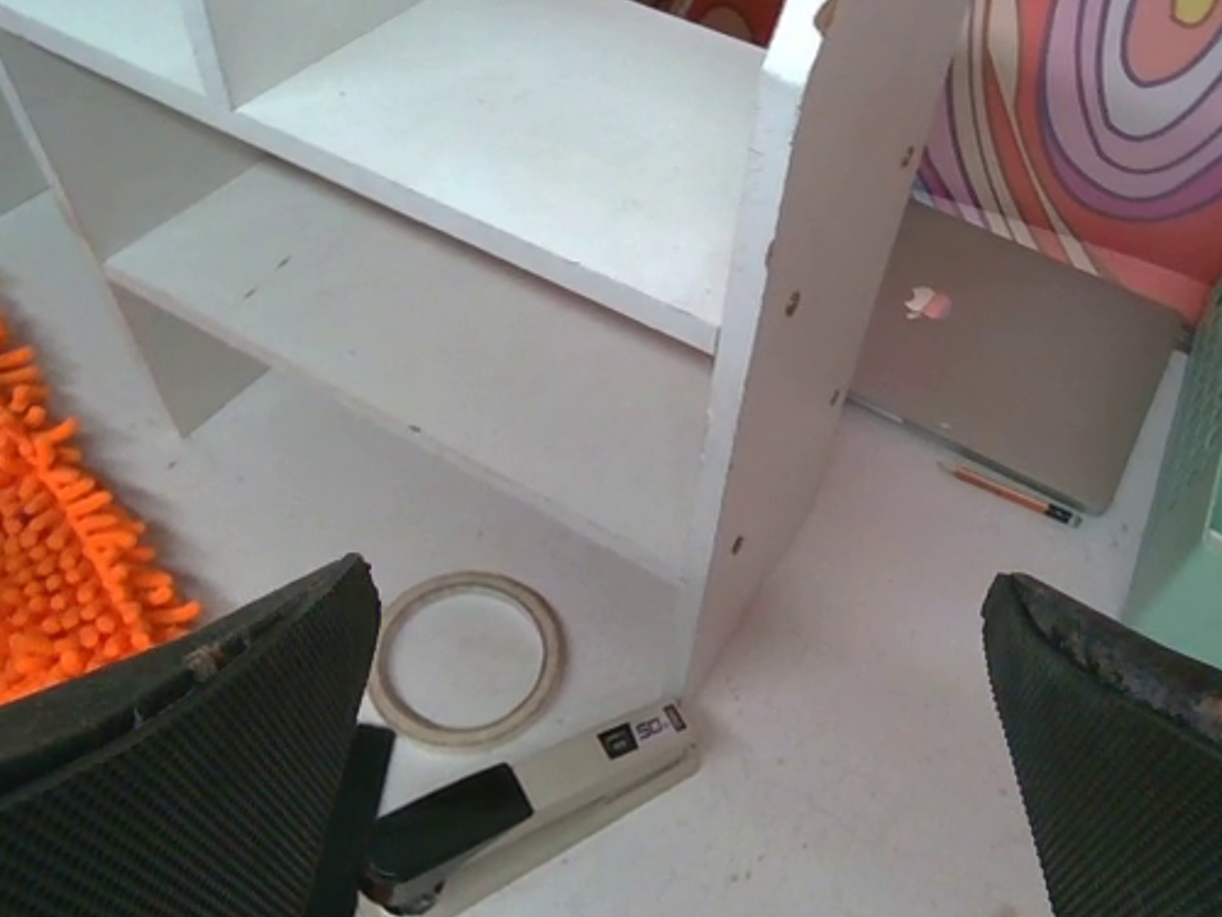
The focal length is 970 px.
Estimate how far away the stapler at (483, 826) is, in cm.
38.1
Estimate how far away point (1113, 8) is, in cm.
60.5
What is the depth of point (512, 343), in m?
0.436
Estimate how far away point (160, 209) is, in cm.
45.8
